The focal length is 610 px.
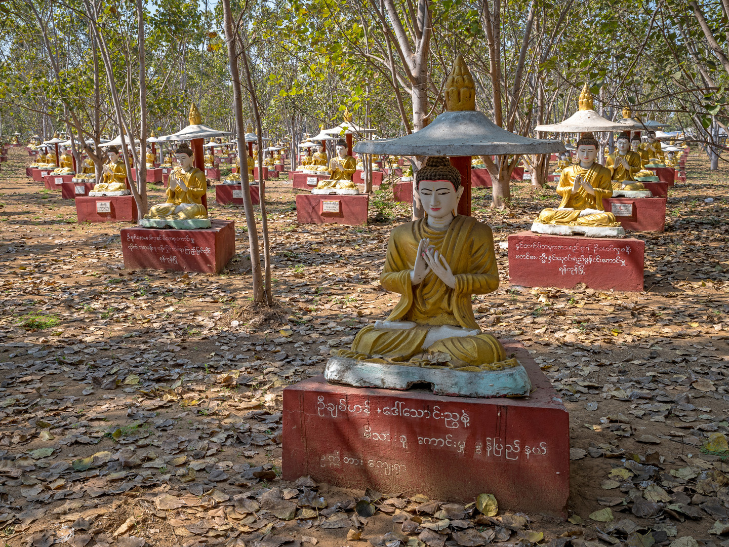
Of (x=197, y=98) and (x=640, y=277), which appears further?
(x=197, y=98)

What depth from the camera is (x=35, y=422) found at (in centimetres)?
466

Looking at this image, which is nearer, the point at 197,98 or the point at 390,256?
the point at 390,256

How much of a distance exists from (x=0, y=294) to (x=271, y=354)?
4618 millimetres

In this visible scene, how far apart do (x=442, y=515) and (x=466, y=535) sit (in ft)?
0.70

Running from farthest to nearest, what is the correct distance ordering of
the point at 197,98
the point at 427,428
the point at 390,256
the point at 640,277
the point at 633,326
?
the point at 197,98 > the point at 640,277 > the point at 633,326 > the point at 390,256 > the point at 427,428

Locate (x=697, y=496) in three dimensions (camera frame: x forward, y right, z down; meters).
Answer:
(3.42, 1.90, 1.27)

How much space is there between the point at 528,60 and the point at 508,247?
14.0 m

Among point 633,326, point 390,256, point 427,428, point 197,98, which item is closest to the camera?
point 427,428

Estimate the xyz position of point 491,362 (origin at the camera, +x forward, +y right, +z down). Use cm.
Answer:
(360, 76, 53)

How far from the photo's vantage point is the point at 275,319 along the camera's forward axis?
7.03 m

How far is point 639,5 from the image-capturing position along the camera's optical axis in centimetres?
994

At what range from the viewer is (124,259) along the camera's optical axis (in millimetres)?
9832

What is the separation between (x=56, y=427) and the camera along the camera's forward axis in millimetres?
4564

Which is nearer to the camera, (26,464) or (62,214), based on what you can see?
(26,464)

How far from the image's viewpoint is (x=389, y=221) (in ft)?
46.4

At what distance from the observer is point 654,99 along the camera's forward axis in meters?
6.67

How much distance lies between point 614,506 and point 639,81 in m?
21.0

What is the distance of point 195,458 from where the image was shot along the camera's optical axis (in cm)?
407

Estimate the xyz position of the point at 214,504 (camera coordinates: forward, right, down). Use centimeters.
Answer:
(351, -86, 132)

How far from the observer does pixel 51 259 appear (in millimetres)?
10697

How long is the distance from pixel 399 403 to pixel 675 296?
5.52m

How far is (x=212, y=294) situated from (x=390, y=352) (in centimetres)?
506
